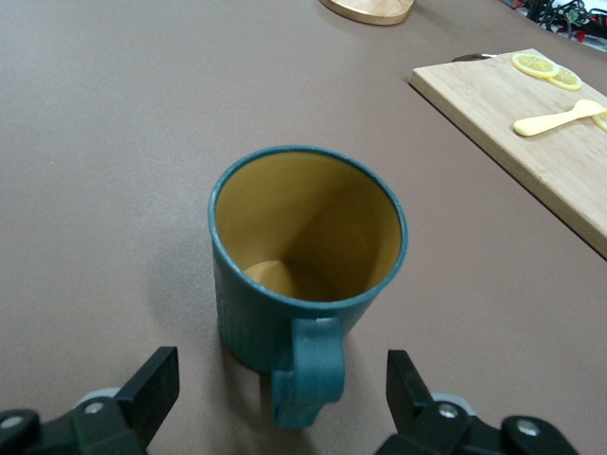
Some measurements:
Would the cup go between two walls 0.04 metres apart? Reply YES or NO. NO
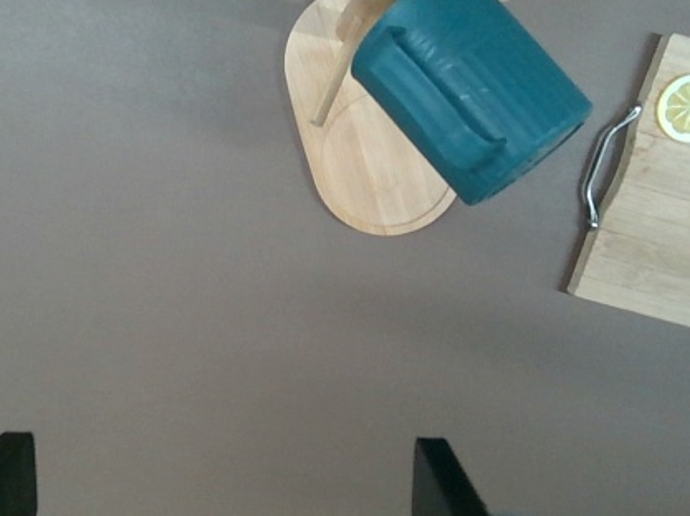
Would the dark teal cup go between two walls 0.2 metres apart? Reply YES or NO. YES
